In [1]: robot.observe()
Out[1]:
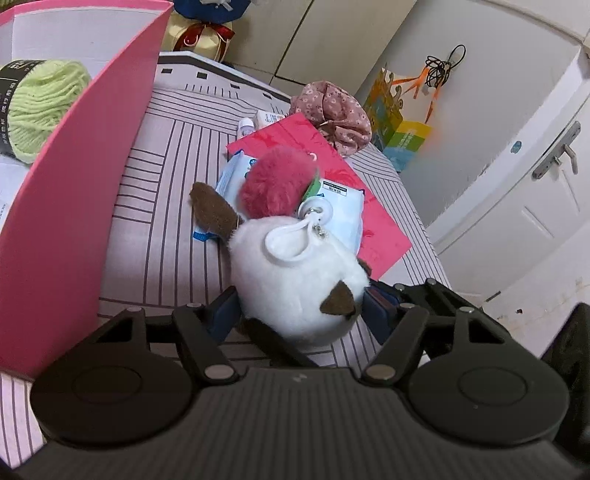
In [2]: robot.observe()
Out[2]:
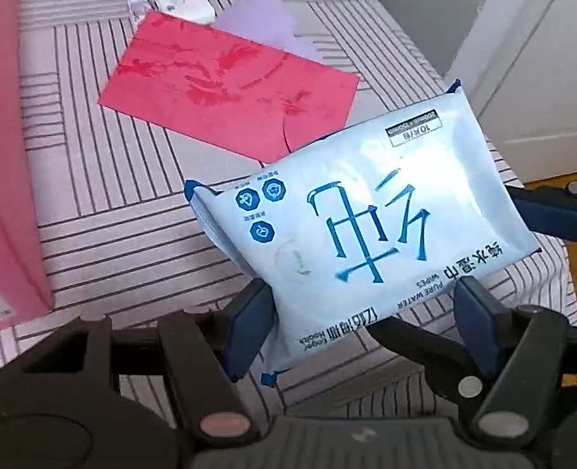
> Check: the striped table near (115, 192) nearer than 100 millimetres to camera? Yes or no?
no
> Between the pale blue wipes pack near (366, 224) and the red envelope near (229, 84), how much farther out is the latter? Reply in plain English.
167 millimetres.
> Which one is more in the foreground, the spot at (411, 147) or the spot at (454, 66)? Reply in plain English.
the spot at (411, 147)
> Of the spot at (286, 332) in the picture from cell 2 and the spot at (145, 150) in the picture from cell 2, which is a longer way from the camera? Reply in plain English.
The spot at (145, 150) in the picture from cell 2 is farther.
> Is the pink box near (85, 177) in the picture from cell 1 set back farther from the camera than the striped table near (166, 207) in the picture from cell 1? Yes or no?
no
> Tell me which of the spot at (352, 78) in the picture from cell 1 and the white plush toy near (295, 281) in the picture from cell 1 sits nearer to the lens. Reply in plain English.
The white plush toy near (295, 281) in the picture from cell 1 sits closer.
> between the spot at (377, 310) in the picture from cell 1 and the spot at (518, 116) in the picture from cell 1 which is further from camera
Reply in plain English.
The spot at (518, 116) in the picture from cell 1.
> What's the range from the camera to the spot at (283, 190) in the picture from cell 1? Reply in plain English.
The spot at (283, 190) in the picture from cell 1 sits about 151 millimetres away.
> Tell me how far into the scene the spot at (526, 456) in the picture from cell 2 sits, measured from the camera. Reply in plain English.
The spot at (526, 456) in the picture from cell 2 sits about 53 millimetres away.
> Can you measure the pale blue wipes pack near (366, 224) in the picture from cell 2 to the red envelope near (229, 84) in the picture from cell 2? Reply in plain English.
~210 millimetres
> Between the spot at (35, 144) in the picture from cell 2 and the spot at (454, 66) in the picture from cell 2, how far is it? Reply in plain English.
About 713 millimetres, straight-line.
